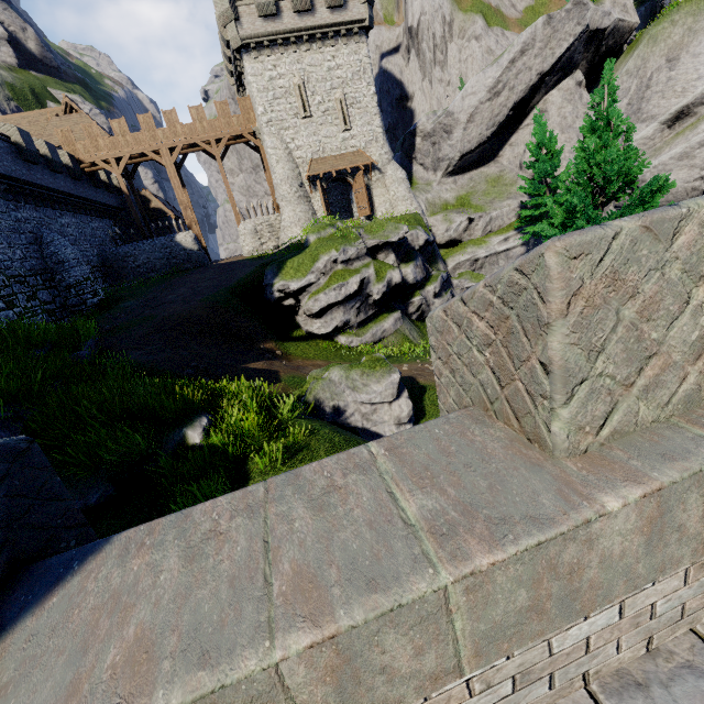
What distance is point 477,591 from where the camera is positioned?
49.8 inches

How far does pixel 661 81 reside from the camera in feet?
91.5

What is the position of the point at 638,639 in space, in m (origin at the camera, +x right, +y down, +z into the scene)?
(1.37, 1.37, 1.68)

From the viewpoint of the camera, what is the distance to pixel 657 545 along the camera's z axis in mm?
1475

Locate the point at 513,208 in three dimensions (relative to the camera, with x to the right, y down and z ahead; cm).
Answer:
(1501, -1337, 3278)

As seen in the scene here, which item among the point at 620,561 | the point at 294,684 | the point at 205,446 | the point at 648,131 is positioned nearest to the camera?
the point at 294,684

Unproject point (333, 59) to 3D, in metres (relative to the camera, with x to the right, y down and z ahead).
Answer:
(-1.42, -22.87, 27.56)

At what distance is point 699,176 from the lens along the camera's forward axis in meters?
27.1

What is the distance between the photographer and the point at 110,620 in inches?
54.1

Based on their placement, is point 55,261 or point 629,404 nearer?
point 629,404

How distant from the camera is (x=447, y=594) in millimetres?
1230

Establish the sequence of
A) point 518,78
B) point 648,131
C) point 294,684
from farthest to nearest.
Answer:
point 518,78, point 648,131, point 294,684

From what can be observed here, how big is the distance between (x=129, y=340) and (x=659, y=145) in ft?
134

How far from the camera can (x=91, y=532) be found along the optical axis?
2.35m

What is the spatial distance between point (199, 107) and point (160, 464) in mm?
32498

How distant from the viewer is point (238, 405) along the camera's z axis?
28.0 ft

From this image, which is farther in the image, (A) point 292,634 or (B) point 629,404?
(B) point 629,404

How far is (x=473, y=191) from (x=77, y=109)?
140 feet

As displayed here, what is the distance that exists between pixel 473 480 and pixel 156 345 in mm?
15307

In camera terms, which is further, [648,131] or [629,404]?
[648,131]

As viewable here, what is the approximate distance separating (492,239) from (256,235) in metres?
21.6

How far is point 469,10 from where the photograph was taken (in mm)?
47031

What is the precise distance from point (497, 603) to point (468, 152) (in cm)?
4026
